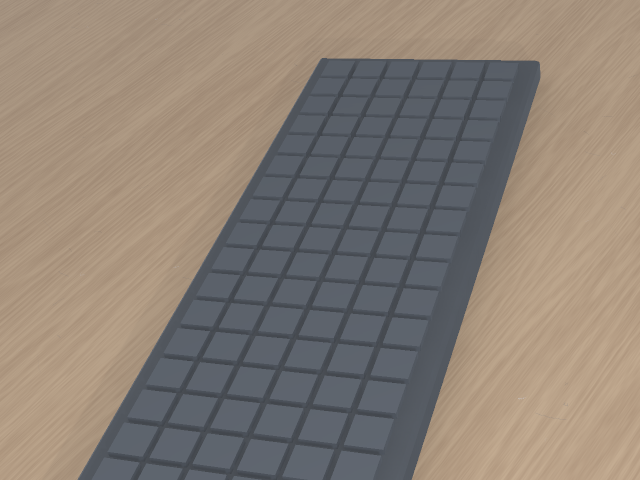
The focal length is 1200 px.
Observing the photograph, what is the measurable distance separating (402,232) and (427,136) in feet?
0.250

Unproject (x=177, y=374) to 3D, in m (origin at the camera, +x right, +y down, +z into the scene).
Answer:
(-0.061, 0.057, 0.513)

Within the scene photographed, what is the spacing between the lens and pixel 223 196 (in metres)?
0.640

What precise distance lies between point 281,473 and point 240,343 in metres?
0.076

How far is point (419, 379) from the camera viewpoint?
1.607ft

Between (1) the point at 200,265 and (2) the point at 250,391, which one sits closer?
(2) the point at 250,391

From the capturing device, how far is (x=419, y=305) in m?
0.520

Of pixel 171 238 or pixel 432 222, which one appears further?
pixel 171 238

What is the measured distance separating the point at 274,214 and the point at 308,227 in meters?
0.021

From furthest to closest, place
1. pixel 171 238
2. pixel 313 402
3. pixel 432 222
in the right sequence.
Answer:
pixel 171 238
pixel 432 222
pixel 313 402

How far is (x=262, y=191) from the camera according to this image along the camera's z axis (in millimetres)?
608

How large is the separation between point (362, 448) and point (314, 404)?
32 mm

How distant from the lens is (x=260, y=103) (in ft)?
2.323

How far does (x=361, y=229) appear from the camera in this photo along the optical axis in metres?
0.572

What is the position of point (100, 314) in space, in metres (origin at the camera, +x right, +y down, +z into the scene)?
(-0.106, 0.036, 0.580)

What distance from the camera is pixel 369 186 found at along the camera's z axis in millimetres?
595

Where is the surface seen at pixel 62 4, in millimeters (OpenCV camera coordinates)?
(-185, -169, 862)

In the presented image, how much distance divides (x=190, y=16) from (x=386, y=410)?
417 millimetres

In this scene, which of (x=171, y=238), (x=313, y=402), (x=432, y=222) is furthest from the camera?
(x=171, y=238)

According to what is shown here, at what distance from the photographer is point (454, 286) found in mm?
531

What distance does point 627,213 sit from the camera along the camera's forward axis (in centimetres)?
57.1

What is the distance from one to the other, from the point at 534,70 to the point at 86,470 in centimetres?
33.3

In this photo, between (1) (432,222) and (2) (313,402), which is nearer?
(2) (313,402)
